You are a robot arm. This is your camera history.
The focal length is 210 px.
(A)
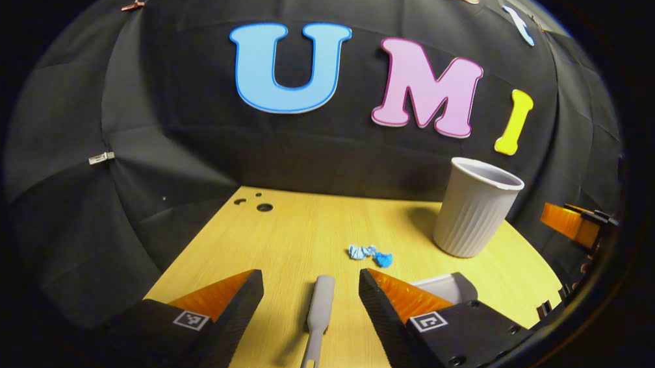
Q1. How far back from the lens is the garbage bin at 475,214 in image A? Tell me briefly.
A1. Maybe 38.6 cm.

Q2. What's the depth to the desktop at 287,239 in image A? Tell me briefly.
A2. Estimated at 50.6 cm.

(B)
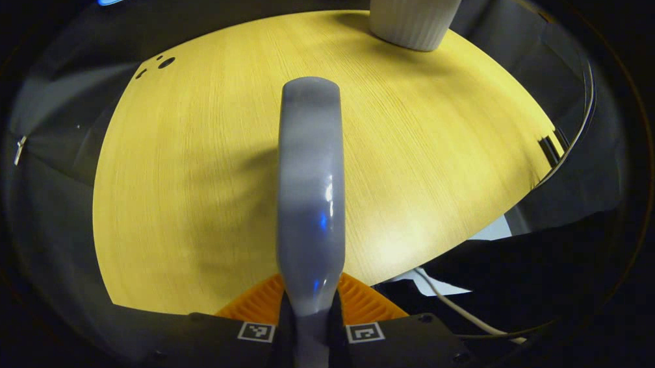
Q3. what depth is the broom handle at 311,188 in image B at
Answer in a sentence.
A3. I'd say 10.4 cm.

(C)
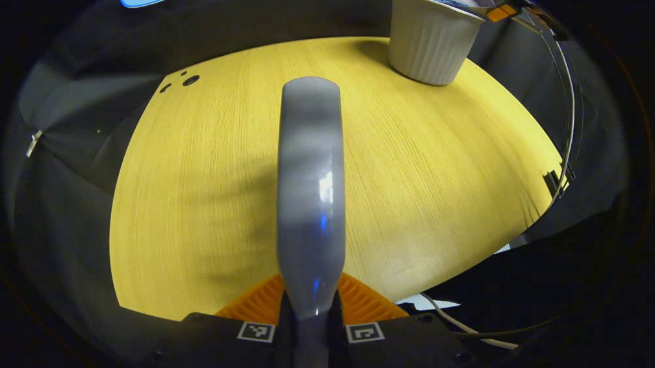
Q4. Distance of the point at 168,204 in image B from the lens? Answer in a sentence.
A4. I'd estimate 22.4 cm.

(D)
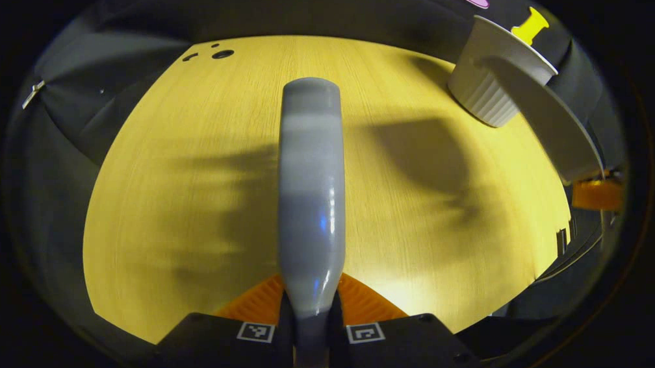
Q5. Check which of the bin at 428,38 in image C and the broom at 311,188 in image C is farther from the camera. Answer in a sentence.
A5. The bin is farther.

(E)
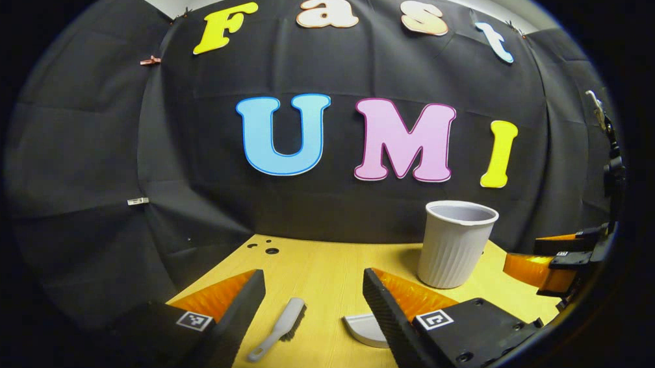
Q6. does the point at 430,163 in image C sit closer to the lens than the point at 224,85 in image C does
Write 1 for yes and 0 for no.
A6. 1

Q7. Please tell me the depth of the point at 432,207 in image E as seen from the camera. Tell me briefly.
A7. Depth: 41.6 cm.

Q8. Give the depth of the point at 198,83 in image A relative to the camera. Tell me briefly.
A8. Approximately 46.1 cm.

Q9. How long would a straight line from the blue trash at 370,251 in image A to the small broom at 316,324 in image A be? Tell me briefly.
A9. Straight line: 26.7 cm.

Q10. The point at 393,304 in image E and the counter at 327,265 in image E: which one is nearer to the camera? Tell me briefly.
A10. Looks like the point at 393,304 in image E.

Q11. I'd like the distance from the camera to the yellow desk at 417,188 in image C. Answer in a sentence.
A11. The depth is 28.8 cm.

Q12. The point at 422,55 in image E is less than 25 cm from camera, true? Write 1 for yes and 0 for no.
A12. 0

